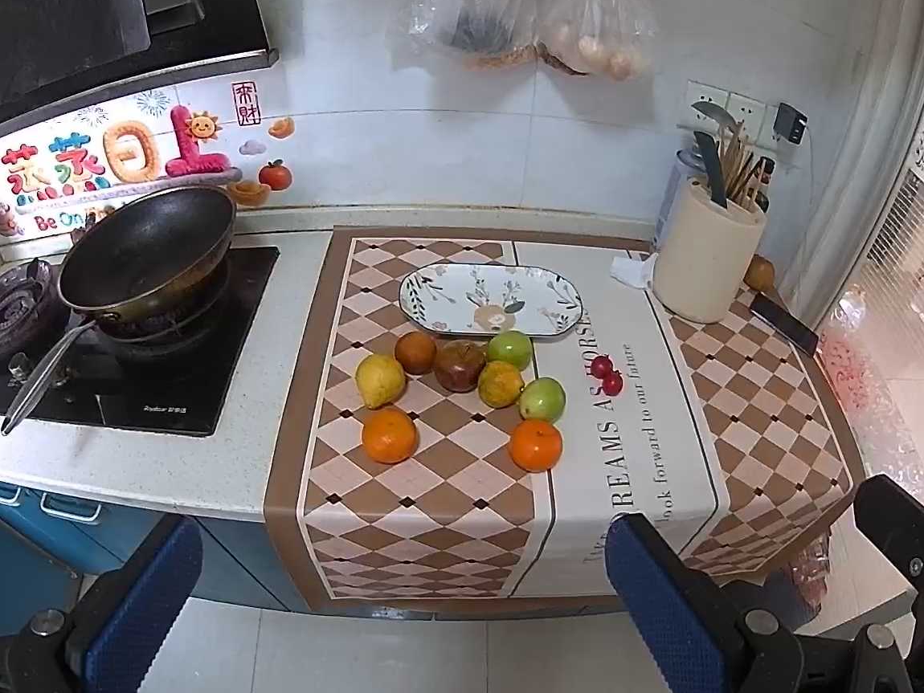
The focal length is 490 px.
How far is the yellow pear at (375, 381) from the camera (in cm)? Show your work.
True size ≈ 6.2 cm
Edges: (357, 390), (403, 369)
Size in the image = √((403 - 357)² + (390 - 369)²) = 51 px
Depth = focal length × true size / size in the image = 490 × 6.2 / 51 = 59.6 cm
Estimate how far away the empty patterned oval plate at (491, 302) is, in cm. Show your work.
True size ≈ 28.1 cm
Edges: (399, 297), (582, 305)
Size in the image = √((582 - 399)² + (305 - 297)²) = 183 px
Depth = focal length × true size / size in the image = 490 × 28.1 / 183 = 75.2 cm
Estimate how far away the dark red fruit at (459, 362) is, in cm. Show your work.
True size ≈ 6.5 cm
Edges: (454, 391), (464, 341)
Size in the image = √((464 - 454)² + (391 - 341)²) = 51 px
Depth = focal length × true size / size in the image = 490 × 6.5 / 51 = 62.5 cm
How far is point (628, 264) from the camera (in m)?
0.797
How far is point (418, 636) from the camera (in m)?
1.109
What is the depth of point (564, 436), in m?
0.591
